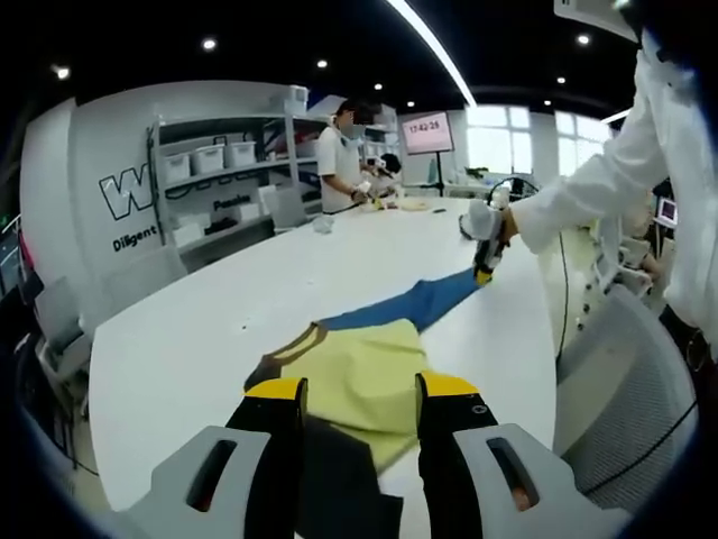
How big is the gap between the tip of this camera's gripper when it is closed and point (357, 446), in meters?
0.163

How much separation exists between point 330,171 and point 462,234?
1001mm

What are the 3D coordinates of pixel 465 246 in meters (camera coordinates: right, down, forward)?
(0.357, -0.079, 0.786)

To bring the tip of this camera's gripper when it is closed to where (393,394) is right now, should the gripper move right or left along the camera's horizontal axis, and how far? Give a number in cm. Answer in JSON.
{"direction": "right", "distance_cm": 3.6}

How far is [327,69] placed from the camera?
9.591ft

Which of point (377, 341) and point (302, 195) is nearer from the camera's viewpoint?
point (377, 341)

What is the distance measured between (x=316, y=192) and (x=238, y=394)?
11.443 feet

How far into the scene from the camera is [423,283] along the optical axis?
55.0cm

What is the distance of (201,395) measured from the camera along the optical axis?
28.4 cm

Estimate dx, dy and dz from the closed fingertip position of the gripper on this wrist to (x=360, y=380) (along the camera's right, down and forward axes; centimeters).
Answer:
(-0.2, 9.1, 15.4)

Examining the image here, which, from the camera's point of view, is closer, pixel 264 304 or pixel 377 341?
pixel 377 341

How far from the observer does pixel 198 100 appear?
1.733 metres

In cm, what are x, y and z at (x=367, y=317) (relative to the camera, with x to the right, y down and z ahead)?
(0.7, 9.6, 46.7)

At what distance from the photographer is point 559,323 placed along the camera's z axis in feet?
4.509

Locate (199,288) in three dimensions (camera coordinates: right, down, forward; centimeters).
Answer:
(-57.1, 6.7, 67.8)

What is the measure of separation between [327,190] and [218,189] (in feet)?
5.411

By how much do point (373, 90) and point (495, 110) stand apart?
2.825m

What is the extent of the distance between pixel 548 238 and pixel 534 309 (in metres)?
0.154

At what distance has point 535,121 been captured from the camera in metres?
3.506

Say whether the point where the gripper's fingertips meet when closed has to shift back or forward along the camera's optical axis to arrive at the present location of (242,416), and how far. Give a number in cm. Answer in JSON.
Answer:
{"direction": "back", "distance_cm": 5.8}

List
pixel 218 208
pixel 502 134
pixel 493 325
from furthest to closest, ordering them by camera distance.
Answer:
pixel 502 134 > pixel 218 208 > pixel 493 325

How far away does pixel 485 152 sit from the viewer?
14.595ft

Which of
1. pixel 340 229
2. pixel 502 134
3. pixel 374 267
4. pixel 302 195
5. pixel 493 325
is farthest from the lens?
pixel 502 134

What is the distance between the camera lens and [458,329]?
1.317 feet

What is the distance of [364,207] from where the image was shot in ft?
5.670

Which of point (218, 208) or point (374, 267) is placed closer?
point (374, 267)

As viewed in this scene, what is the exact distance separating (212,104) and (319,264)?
9.330 feet
